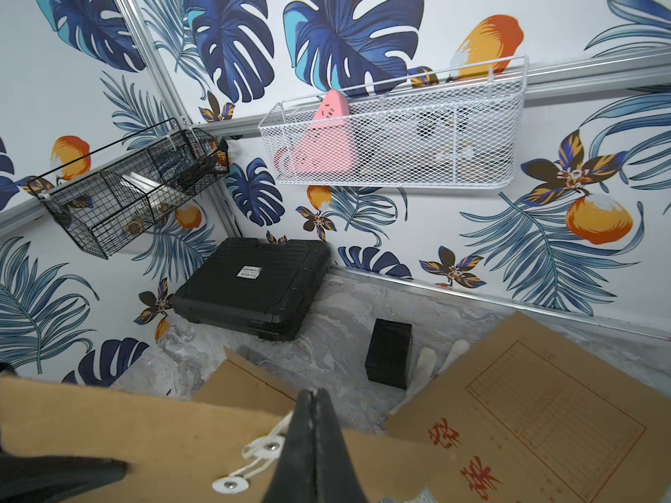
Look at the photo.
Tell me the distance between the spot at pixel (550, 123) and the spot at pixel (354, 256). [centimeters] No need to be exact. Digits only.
48
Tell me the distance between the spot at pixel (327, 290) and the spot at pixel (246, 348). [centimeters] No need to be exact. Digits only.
24
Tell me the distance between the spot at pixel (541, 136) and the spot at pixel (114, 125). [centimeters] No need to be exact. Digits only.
85
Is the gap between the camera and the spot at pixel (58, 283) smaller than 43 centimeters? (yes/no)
No
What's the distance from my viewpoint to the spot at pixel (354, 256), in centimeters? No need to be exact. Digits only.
78
